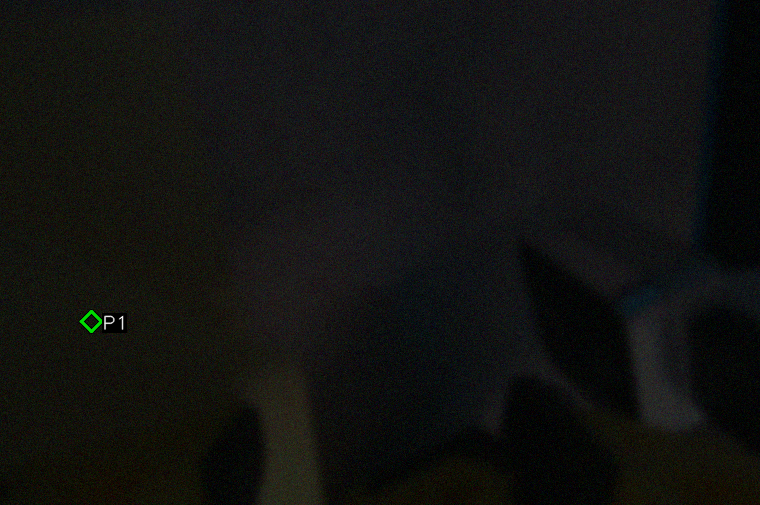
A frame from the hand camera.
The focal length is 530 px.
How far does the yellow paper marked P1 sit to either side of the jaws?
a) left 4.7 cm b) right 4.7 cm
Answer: a)
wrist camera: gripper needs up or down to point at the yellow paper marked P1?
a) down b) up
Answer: b)
